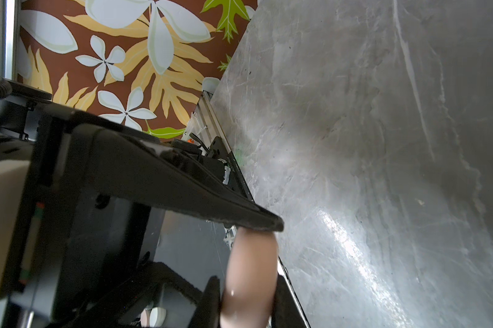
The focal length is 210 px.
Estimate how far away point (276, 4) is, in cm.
41.3
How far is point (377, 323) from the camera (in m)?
0.190
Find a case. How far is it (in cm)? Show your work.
Pixel: (250, 284)
Edge pixels: (224, 284), (275, 292)
Apparent span = sqrt((275 - 224)**2 + (292 - 284)**2) = 52 px
Actual span ~ 2.0 cm
Distance = focal length * actual span / apparent span = 210 * 2.0 / 52 = 8.1 cm
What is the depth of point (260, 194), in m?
0.345
